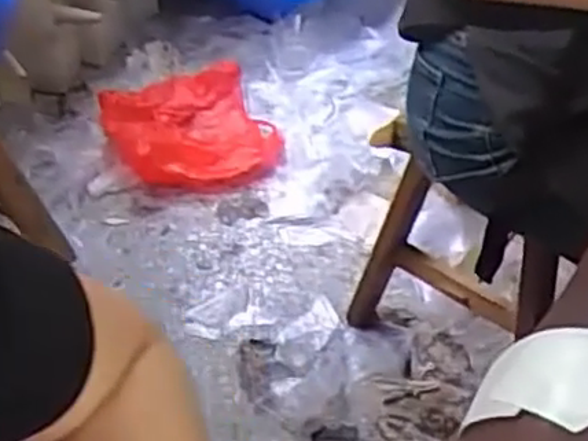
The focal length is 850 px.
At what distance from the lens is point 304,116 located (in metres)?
1.565

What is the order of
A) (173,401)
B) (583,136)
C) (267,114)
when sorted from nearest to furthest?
(173,401) < (583,136) < (267,114)

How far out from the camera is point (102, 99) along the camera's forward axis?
5.062ft

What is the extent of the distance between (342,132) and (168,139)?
1.048 feet

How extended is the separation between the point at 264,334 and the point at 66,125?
1.912 feet

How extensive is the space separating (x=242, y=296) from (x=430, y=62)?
637 mm

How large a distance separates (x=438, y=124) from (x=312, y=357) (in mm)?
544

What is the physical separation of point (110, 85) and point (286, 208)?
44.4 centimetres

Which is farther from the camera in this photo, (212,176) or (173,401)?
(212,176)

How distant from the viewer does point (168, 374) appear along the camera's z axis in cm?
38.9

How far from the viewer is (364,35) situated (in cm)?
169.5

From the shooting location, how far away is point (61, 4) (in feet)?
4.986

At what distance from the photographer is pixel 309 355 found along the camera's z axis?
49.98 inches

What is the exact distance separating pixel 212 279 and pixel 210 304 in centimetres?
4.5

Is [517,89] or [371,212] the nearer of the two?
[517,89]

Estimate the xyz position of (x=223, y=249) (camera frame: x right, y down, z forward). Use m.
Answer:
(-0.118, 0.048, 1.410)

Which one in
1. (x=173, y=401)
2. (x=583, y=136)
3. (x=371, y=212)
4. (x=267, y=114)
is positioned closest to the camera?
(x=173, y=401)

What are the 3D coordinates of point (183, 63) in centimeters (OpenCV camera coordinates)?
(-22.1, -31.3, 169.2)

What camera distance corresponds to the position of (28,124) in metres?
1.570

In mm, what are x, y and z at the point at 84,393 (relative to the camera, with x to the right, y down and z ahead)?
(-84, 70, 340)

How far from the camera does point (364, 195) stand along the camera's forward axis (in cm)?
147.7

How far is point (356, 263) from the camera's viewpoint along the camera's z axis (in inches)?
55.11

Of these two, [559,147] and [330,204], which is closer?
[559,147]
